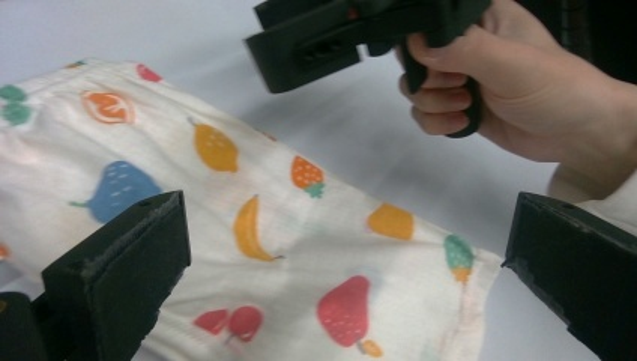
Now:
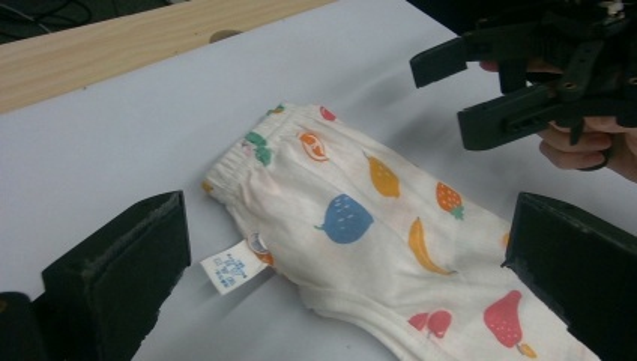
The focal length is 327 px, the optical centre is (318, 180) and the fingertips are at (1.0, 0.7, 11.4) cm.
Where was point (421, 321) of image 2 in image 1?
[219, 321]
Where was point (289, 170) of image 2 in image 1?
[45, 131]
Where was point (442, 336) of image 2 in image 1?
[249, 339]
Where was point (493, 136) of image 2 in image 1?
[293, 70]
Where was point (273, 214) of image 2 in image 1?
[2, 186]
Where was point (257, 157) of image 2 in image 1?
[5, 115]
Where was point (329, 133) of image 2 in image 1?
[141, 93]
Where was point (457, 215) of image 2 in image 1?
[314, 193]
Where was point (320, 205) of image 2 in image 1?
[92, 176]
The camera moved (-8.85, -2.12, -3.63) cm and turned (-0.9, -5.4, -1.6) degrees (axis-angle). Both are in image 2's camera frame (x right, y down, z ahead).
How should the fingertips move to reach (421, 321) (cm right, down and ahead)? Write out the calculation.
Same point in image 1: (219, 321)
Lens distortion: small
Corrected for the turn = (219, 321) rotated by (0.9, 5.4, 1.6) degrees = (249, 309)
Disparity in x = 249 - 421 = -172 px
Pixels from centre = 249 - 318 = -69 px
Depth = (focal length * move right - pixels from centre * move ahead) / disparity = (327 * (-8.85) - (-69) * (-3.63)) / (-172) = (-2893.95 - 250.47) / (-172) = -3144.42 / (-172) = 18.3 cm
Right of the camera = (x - centre x) * depth / focal length = (421 - 318) * 18.3 / 327 = 5.8 cm
Down from the camera = (y - centre y) * depth / focal length = (321 - 180) * 18.3 / 327 = 7.9 cm
From the fingertips = (right, down, depth) - fingertips = (5.8, 7.9, 18.3) - (1.0, 0.7, 11.4) = (4.8, 7.2, 6.9) cm
Is that point where the fingertips would close? no
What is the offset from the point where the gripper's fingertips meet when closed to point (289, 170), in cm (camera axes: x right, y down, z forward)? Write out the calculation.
Same point in image 1: (45, 131)
Lens distortion: small
Corrected for the turn = (45, 131) rotated by (0.9, 5.4, 1.6) degrees = (94, 123)
Disparity in x = 94 - 289 = -195 px
Pixels from centre = 94 - 318 = -224 px
Depth = (focal length * move right - pixels from centre * move ahead) / disparity = (327 * (-8.85) - (-224) * (-3.63)) / (-195) = (-2893.95 - 813.12) / (-195) = -3707.07 / (-195) = 19.0 cm
Right of the camera = (x - centre x) * depth / focal length = (289 - 318) * 19.0 / 327 = -1.7 cm
Down from the camera = (y - centre y) * depth / focal length = (170 - 180) * 19.0 / 327 = -0.6 cm
From the fingertips = (right, down, depth) - fingertips = (-1.7, -0.6, 19.0) - (1.0, 0.7, 11.4) = (-2.7, -1.3, 7.6) cm
Is that point where the fingertips would close? no
